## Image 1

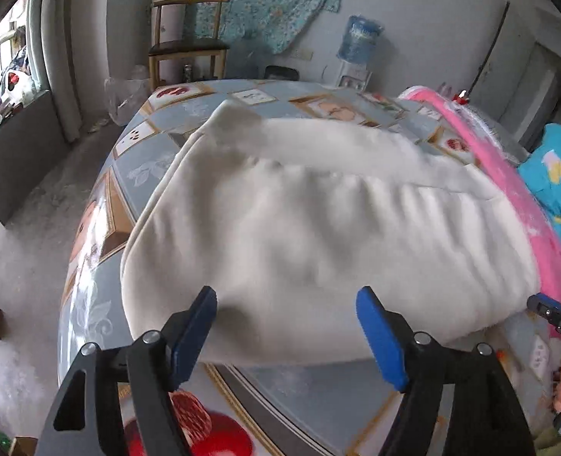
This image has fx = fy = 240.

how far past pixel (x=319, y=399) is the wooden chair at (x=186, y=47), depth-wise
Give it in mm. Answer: 699
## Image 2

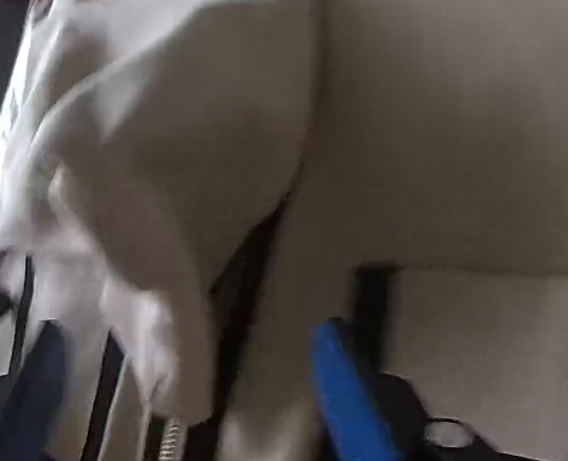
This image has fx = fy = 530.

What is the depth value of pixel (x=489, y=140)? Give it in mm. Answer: 163
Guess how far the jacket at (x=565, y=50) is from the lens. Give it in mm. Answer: 152
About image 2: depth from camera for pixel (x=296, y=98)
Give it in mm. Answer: 200
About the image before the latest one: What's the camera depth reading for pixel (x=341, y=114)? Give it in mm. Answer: 356
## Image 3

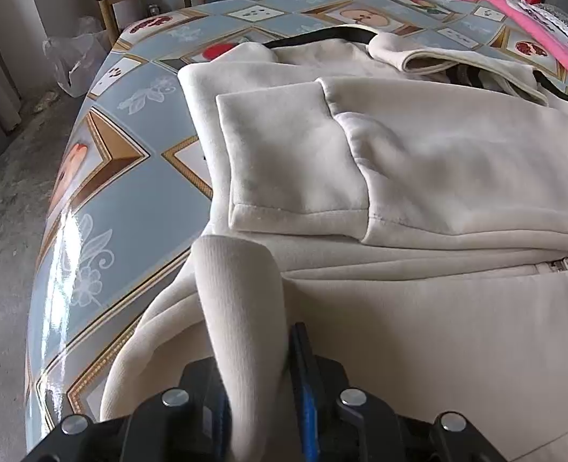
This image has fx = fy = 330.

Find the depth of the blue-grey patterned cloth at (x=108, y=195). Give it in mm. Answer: 175
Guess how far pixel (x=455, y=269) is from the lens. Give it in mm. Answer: 141
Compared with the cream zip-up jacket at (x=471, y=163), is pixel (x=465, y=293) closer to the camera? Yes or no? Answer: yes
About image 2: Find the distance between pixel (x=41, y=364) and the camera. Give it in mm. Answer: 95
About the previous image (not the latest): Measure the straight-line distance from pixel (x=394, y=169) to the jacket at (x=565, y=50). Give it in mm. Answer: 73
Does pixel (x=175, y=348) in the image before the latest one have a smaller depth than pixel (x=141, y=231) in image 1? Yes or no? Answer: no
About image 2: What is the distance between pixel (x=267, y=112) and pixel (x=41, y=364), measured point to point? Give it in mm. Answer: 128
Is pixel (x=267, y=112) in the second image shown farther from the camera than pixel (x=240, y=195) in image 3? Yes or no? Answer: yes
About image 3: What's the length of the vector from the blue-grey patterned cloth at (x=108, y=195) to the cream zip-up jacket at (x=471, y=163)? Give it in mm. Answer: 225
